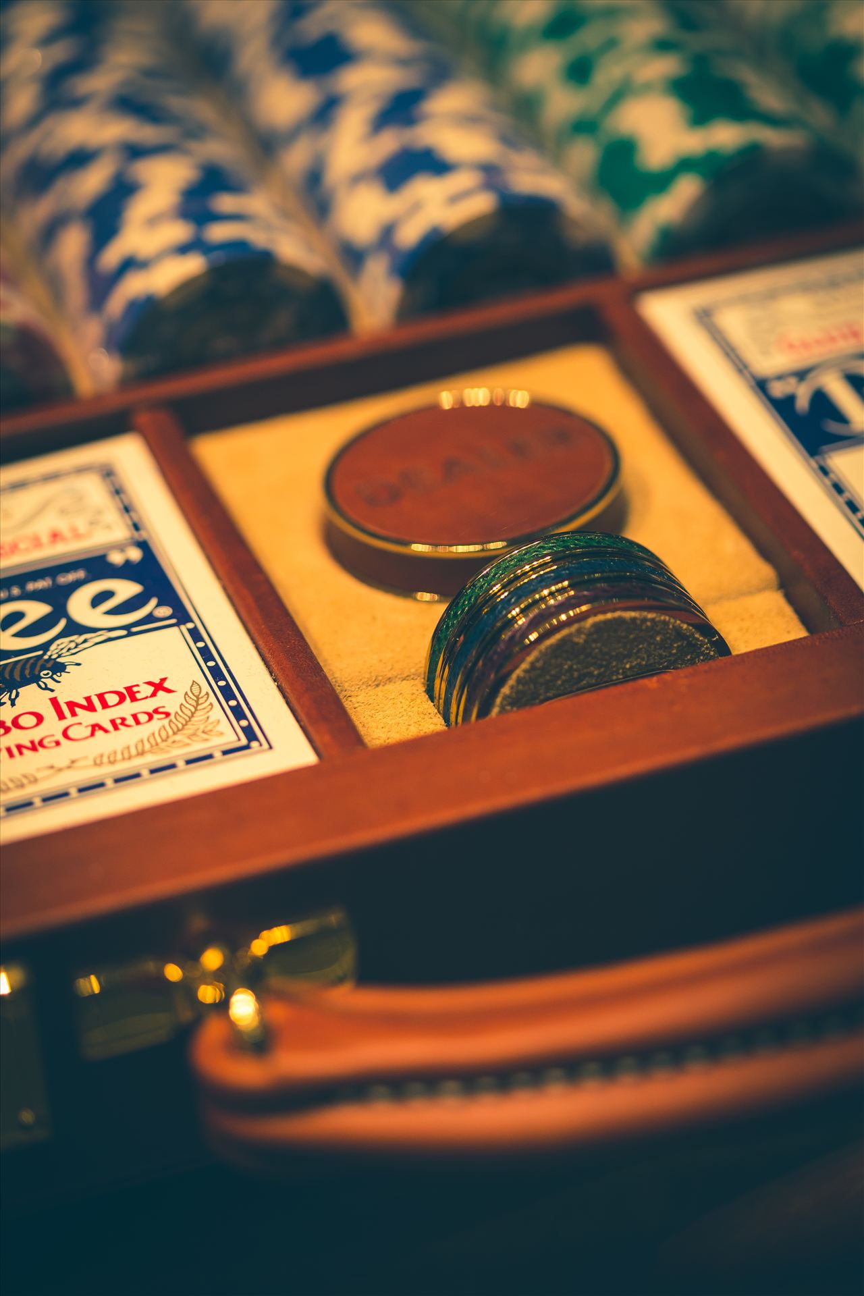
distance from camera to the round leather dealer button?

Roughly 0.324 m.

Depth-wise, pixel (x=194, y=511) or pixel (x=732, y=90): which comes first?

That's pixel (x=194, y=511).

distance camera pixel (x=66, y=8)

Close to 0.428 m.

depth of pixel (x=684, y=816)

Its depth is about 0.266 m.

